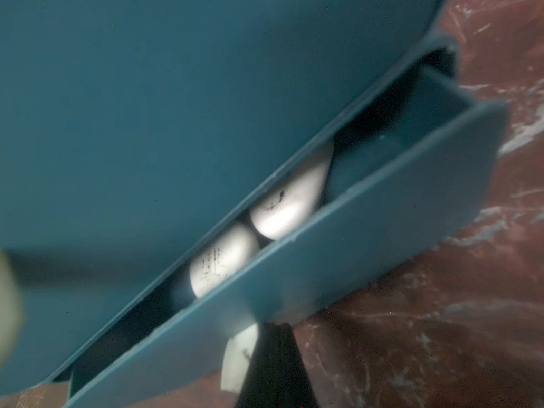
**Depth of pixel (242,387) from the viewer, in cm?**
Its depth is about 6.5 cm.

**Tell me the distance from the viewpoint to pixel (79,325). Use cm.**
7.6 cm or so.

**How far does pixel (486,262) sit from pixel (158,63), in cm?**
Around 12.0 cm, point to point.

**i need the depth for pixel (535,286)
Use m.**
Somewhere near 0.080 m.

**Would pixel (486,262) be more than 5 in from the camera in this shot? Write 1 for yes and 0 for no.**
0

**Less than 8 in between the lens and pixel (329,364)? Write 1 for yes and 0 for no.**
1

